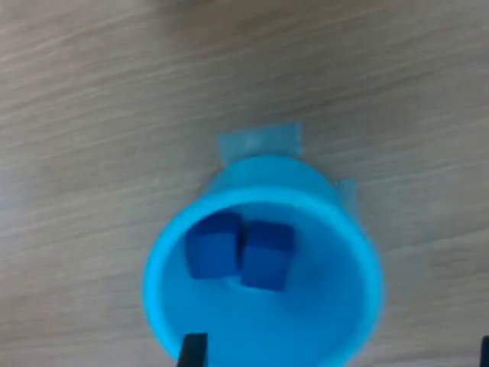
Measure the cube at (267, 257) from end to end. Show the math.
True size ≈ 3.5 cm
Endpoints: (262, 288), (273, 223)
Size in pixels = √((273 − 262)² + (288 − 223)²) = 66 px
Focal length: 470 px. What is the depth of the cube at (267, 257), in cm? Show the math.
Distance from the camera = focal length × true size ÷ size in pixels = 470 × 3.5 ÷ 66 = 24.9 cm
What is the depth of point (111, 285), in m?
0.288
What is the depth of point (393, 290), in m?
0.272
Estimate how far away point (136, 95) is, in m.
0.244
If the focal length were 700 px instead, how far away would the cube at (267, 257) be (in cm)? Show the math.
Distance from the camera = focal length × true size ÷ size in pixels = 700 × 3.5 ÷ 66 = 37.1 cm
